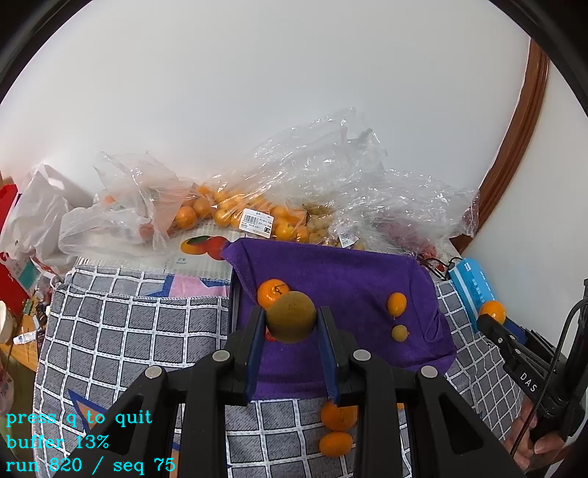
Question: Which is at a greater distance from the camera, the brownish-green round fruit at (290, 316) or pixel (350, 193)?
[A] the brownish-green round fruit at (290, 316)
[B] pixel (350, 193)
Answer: B

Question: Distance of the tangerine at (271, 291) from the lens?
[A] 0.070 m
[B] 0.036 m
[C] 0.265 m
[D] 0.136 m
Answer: C

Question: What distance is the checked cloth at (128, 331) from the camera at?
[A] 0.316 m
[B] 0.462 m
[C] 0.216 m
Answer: C

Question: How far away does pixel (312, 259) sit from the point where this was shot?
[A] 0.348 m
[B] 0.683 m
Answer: A

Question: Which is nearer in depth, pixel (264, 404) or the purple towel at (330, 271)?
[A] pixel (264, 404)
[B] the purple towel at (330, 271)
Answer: A

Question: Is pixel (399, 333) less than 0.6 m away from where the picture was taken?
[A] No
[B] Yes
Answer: B

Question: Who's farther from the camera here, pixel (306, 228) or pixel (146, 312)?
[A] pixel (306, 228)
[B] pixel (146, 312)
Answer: A

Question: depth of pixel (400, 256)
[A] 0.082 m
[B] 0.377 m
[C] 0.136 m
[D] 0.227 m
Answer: B

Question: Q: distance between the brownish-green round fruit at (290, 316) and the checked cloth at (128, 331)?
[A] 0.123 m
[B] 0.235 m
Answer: B

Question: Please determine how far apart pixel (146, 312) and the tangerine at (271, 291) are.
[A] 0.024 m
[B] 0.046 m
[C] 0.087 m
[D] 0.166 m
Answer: D

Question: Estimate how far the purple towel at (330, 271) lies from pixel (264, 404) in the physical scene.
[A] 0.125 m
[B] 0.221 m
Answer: B

